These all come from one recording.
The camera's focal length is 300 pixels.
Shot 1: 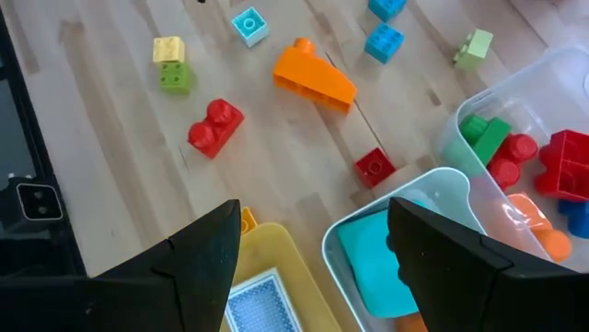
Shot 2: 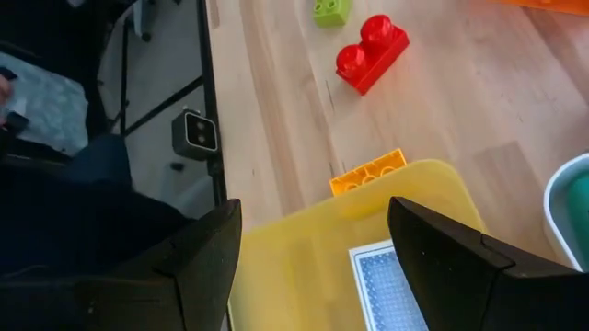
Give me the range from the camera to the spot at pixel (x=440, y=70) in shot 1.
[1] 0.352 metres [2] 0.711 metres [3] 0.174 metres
1
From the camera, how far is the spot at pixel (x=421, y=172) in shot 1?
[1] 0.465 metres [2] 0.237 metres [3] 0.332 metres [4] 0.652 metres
3
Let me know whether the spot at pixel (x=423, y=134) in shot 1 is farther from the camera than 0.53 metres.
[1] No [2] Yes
1
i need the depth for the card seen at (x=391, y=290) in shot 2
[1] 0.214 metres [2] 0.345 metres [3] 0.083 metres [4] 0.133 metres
1
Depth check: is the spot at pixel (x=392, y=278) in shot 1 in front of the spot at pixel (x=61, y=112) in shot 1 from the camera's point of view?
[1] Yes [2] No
1
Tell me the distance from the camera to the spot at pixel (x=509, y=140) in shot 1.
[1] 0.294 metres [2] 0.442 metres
1
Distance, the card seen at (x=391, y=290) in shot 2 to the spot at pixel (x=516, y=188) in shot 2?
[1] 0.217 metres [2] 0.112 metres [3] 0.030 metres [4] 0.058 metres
2
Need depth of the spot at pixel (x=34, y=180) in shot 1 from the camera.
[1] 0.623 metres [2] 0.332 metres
2
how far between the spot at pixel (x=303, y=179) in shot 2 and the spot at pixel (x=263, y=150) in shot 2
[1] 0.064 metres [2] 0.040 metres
1
